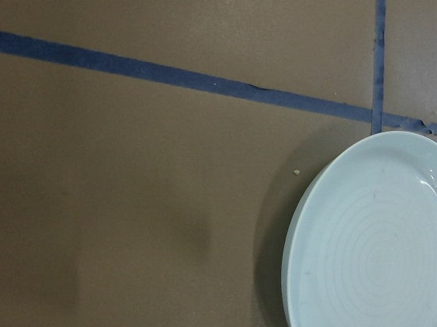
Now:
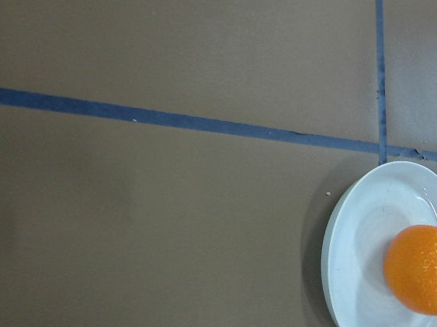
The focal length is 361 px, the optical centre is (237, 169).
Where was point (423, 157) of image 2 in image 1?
[431, 132]
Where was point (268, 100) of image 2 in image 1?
[216, 38]
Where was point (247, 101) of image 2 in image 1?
[184, 37]
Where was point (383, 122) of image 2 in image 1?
[379, 82]
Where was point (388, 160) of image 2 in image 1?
[384, 130]
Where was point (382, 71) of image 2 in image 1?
[382, 15]
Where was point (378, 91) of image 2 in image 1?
[375, 41]
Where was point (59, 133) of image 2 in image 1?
out of view
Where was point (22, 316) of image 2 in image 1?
out of view
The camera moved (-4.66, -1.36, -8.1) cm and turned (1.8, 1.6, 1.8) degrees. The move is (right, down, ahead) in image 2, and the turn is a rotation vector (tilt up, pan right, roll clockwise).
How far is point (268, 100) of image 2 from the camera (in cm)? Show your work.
Match in image 1: (216, 38)
Lens distortion: small
With the camera's turn undone = (216, 38) rotated by (-1.8, -1.6, -1.8) degrees = (202, 51)
Parallax in x = 202 − 268 = -66 px
Pixels from centre = 202 − 237 = -35 px
Depth = (focal length × move right − pixels from centre × move ahead) ÷ parallax = (361 × (-4.66) − (-35) × (-8.1)) ÷ (-66) = (-1682.26 − 283.5) ÷ (-66) = -1965.76 ÷ (-66) = 29.8 cm
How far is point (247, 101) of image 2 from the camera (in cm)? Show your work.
Match in image 1: (184, 37)
Lens distortion: small
With the camera's turn undone = (184, 37) rotated by (-1.8, -1.6, -1.8) degrees = (170, 51)
Parallax in x = 170 − 247 = -77 px
Pixels from centre = 170 − 237 = -67 px
Depth = (focal length × move right − pixels from centre × move ahead) ÷ parallax = (361 × (-4.66) − (-67) × (-8.1)) ÷ (-77) = (-1682.26 − 542.7) ÷ (-77) = -2224.96 ÷ (-77) = 28.9 cm
